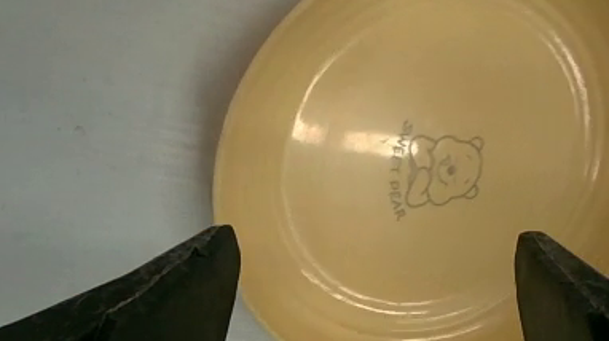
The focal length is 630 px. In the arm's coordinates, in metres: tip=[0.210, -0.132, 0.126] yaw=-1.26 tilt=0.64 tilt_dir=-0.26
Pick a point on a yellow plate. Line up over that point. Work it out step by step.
Yellow plate: pixel (456, 97)
Where the gripper would land: (284, 128)
Gap right in the image ~ 0.076 m
Gap up in the image ~ 0.004 m
Image right, in the arm's axes = (cos(yaw), sin(yaw)) = (cos(-1.26), sin(-1.26)) = (0.306, -0.952)
Image up, in the arm's axes = (-sin(yaw), cos(yaw)) = (0.952, 0.306)
Move = gap right * image right + gap up * image up = 0.076 * (0.306, -0.952) + 0.004 * (0.952, 0.306) = (0.027, -0.071) m
Target = tip + move = (0.210, -0.132) + (0.027, -0.071) = (0.237, -0.203) m
Length of the move = sqrt(0.027**2 + (-0.071)**2) = 0.076 m
Lined up before the move (within 0.02 m)? 0.076 >= 0.02, so no
